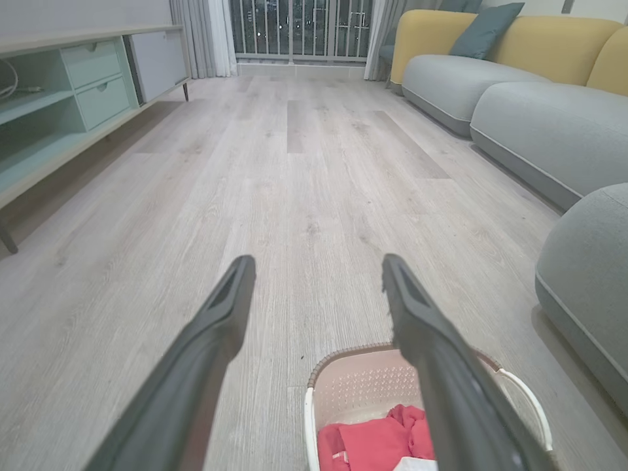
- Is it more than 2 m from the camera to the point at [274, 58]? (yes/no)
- Yes
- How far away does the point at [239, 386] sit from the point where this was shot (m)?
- 0.615 m
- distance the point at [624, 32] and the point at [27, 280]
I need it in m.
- 2.672 m
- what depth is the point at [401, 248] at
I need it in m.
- 0.971 m
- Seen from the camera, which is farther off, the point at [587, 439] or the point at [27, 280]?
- The point at [27, 280]
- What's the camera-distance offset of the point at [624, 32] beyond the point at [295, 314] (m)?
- 0.674 m
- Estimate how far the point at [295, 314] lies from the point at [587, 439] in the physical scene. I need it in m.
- 0.598 m
